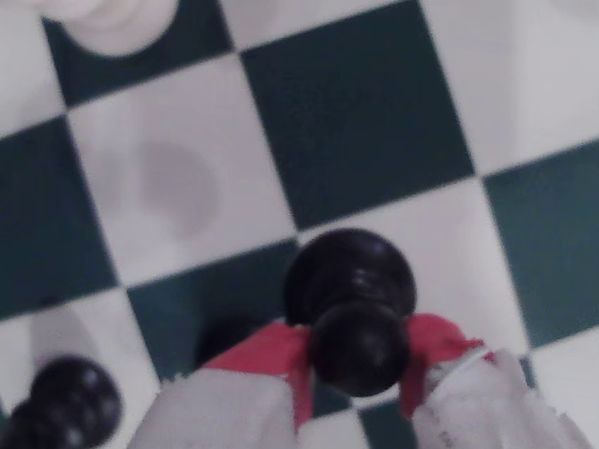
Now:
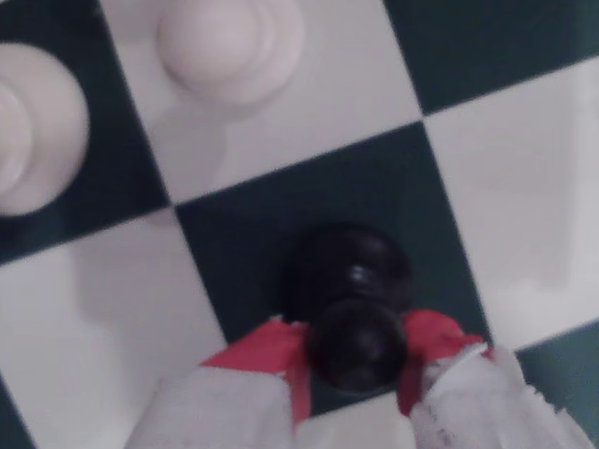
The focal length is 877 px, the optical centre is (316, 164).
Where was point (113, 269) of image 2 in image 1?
[187, 100]
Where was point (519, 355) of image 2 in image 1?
[492, 176]
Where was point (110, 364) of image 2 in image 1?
[177, 177]
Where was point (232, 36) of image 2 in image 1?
out of view
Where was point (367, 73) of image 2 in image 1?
out of view
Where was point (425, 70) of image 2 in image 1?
out of view
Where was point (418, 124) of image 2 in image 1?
out of view
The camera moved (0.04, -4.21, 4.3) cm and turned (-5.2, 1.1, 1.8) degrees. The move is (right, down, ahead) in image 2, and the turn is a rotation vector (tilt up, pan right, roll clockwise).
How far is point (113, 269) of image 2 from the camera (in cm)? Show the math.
Same point in image 1: (187, 100)
Lens distortion: too large to triangulate
Estimated depth ≈ 12.3 cm
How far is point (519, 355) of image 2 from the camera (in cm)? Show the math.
Same point in image 1: (492, 176)
Lens distortion: too large to triangulate
Estimated depth ≈ 12.4 cm
